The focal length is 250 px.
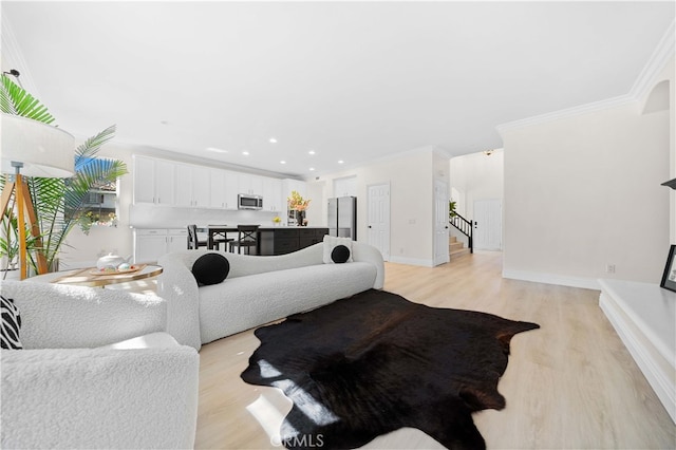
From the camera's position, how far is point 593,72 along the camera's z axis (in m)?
2.87

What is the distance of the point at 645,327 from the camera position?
1415mm

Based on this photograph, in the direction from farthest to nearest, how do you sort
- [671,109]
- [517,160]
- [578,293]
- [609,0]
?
1. [517,160]
2. [578,293]
3. [671,109]
4. [609,0]

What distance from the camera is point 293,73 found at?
287cm

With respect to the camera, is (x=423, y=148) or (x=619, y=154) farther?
(x=423, y=148)

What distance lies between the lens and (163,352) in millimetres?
739

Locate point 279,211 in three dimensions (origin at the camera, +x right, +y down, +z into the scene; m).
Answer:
(-1.83, -0.41, 7.96)

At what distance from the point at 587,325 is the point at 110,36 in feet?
16.7

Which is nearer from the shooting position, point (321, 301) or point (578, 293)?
point (321, 301)

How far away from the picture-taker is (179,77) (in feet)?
9.67

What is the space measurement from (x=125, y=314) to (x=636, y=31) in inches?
169

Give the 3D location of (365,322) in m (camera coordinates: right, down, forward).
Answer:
(0.26, 0.90, 2.34)

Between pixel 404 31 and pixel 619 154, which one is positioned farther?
pixel 619 154

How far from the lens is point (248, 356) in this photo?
1786mm

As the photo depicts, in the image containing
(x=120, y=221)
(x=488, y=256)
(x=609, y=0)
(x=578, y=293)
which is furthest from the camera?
(x=488, y=256)

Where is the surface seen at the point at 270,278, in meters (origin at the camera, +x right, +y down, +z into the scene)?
(-0.63, 0.50, 2.40)

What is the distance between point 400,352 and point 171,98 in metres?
4.08

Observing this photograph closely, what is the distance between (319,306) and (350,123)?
9.98 feet

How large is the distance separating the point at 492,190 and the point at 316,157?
21.4 feet

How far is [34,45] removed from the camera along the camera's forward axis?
2.43 meters

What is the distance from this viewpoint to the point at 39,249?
199 centimetres

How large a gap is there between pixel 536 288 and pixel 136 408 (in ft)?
14.8

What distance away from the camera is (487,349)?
1885mm
